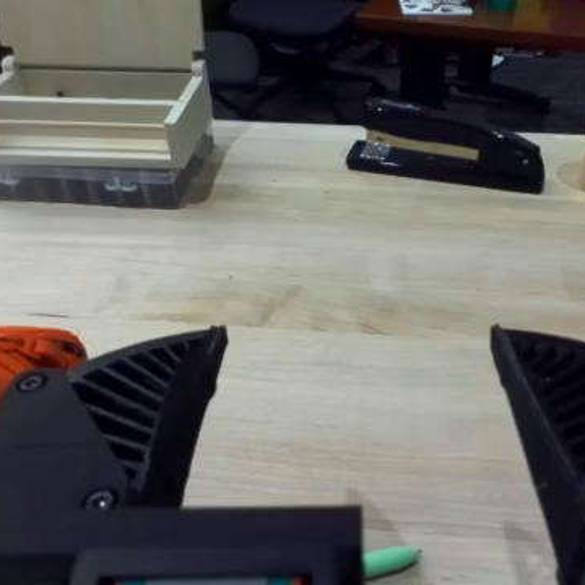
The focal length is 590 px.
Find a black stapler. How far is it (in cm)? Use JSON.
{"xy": [423, 145], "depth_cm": 54.9}
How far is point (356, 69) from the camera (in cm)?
276.6
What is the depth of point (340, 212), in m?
0.519
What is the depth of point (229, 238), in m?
0.488
